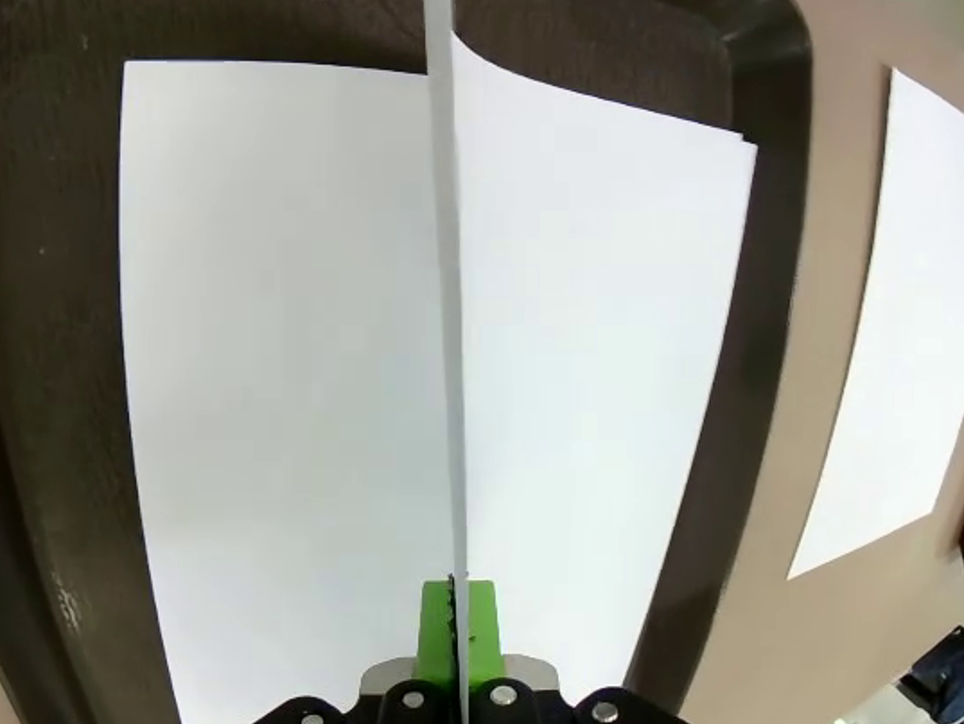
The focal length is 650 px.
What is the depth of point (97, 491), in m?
0.177
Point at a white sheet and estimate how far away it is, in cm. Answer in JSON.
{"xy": [284, 299], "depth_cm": 17.5}
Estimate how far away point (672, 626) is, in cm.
29.1
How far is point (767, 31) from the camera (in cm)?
18.3
